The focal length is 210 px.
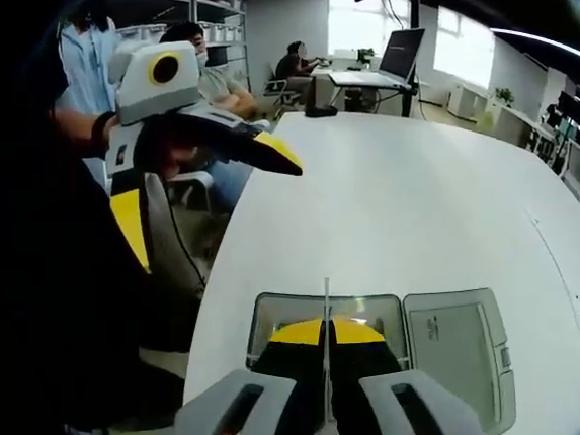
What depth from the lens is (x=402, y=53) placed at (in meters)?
0.556

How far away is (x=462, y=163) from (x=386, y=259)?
1.241ft

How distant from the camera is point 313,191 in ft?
1.084

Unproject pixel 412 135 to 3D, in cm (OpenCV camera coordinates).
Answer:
(33.1, -23.4, 49.0)

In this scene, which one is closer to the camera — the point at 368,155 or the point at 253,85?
the point at 368,155

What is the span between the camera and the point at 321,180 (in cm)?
35.1

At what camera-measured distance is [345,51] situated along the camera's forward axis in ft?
6.893

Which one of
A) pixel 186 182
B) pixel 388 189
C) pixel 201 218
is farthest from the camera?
pixel 201 218

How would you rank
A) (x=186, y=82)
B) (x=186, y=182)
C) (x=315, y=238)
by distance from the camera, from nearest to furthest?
1. (x=186, y=82)
2. (x=315, y=238)
3. (x=186, y=182)

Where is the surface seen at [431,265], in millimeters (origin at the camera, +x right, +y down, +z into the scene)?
(167, 57, 209)

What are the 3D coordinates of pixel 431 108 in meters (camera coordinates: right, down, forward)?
(2.919, -2.391, 3.389)

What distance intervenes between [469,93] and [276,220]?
4.963m

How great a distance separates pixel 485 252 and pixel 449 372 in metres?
0.192

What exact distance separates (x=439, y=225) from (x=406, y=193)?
0.079 meters

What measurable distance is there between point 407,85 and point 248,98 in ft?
2.443

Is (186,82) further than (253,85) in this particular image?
No

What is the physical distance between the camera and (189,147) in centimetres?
18.3

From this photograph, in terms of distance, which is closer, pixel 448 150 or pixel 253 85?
pixel 448 150

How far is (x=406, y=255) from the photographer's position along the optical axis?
0.743 ft

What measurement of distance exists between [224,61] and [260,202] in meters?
3.201

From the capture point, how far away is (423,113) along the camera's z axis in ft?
9.944

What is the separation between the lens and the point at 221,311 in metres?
0.203

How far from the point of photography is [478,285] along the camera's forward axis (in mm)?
174
